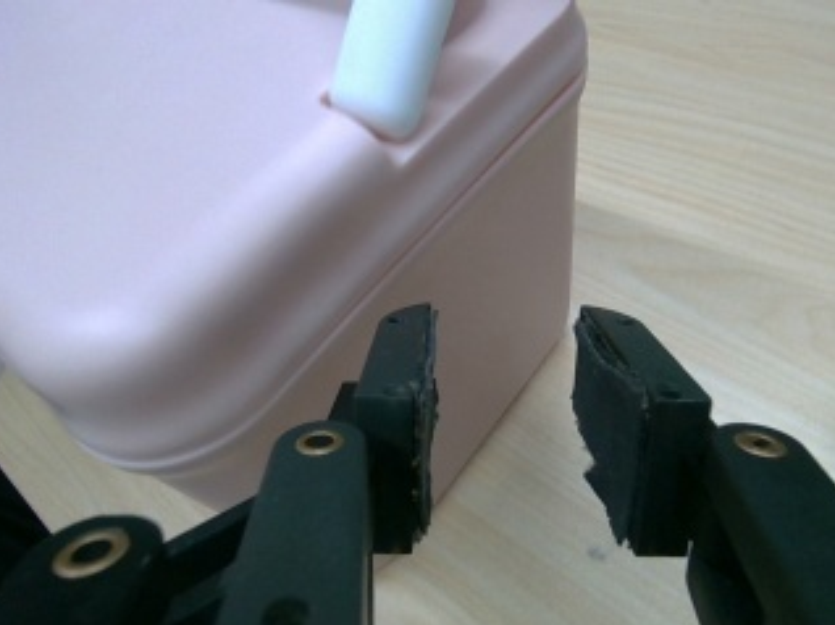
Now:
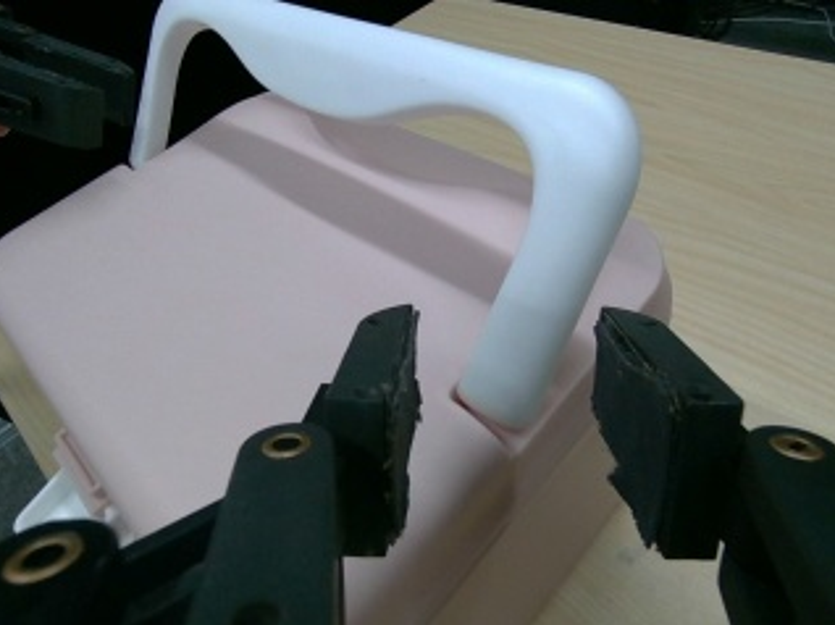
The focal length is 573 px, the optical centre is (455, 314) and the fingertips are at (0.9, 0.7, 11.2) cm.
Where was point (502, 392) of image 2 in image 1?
[378, 91]
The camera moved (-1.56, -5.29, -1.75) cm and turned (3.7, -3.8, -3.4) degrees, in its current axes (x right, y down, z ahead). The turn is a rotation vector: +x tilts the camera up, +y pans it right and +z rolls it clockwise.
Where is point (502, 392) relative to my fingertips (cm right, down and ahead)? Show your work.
Same point in image 1: (378, 91)
Lens distortion: small
Corrected for the turn = (378, 91) rotated by (-3.7, 3.8, 3.4) degrees = (430, 131)
Parallax in y = 131 - 392 = -261 px
Pixels from centre = 131 - 314 = -183 px
Depth = (focal length * move down - pixels from centre * move ahead) / parallax = (573 * (-5.29) - (-183) * (-1.75)) / (-261) = (-3031.17 - 320.25) / (-261) = -3351.42 / (-261) = 12.8 cm
Right of the camera = (x - centre x) * depth / focal length = (502 - 455) * 12.8 / 573 = 1.0 cm
Down from the camera = (y - centre y) * depth / focal length = (392 - 314) * 12.8 / 573 = 1.7 cm
From the fingertips = (right, down, depth) - fingertips = (1.0, 1.7, 12.8) - (0.9, 0.7, 11.2) = (0.1, 1.0, 1.6) cm
Between the fingers? maybe
